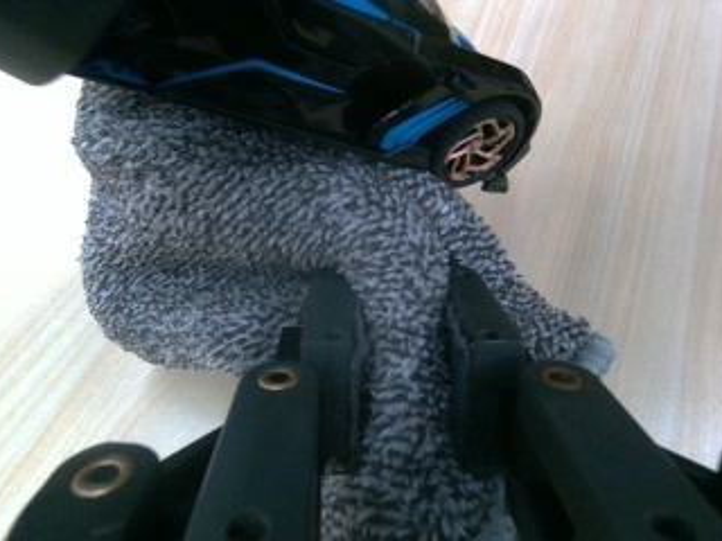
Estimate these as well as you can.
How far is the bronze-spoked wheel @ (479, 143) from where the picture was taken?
10.2 cm
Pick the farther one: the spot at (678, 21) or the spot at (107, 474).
the spot at (678, 21)
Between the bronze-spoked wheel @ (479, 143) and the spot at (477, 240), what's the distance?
2.0 cm
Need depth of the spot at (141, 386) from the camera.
16.2 cm
